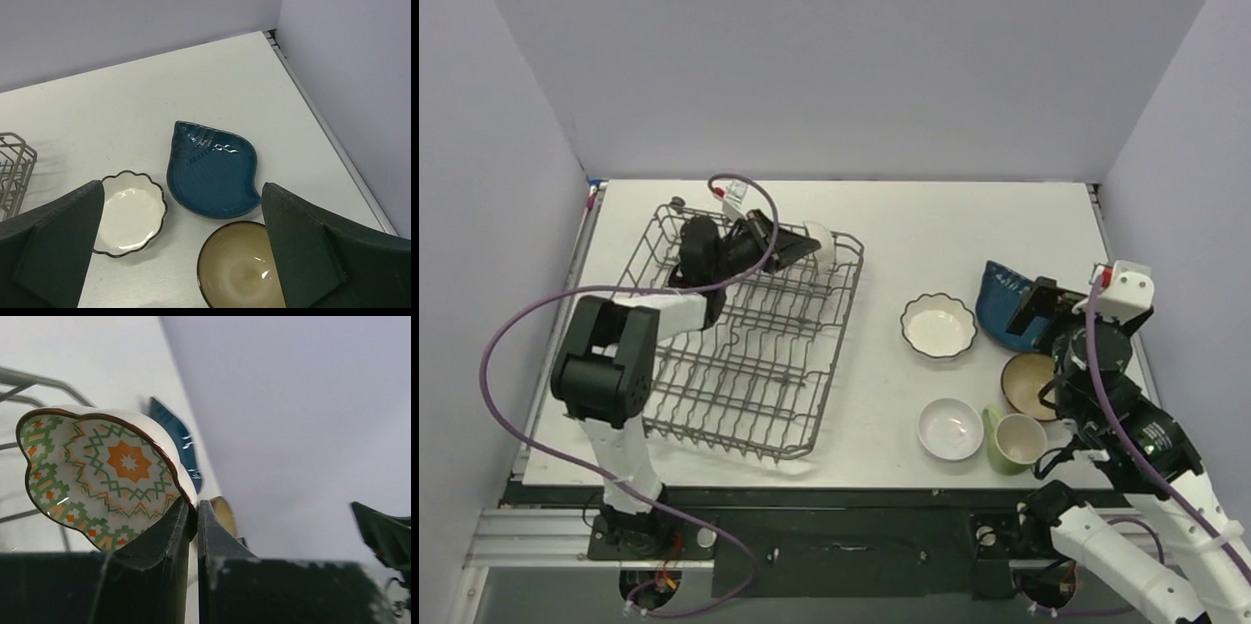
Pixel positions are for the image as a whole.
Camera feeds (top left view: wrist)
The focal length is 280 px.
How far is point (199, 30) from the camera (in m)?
0.68
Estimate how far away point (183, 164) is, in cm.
49.5
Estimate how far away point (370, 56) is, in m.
0.44
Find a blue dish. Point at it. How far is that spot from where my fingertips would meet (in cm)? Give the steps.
Where the fingertips would meet: at (182, 188), depth: about 14.9 cm
Blue dish: at (213, 170), depth: about 48.7 cm
Forward = object depth - fingertip depth = 48.7 - 14.9 = 33.8 cm
Right of the fingertips: about 4.7 cm
Down from the fingertips: about 1.1 cm
Straight-line distance = sqrt(forward^2 + right^2 + down^2) = sqrt(33.8^2 + 4.7^2 + 1.1^2) = 34.1 cm
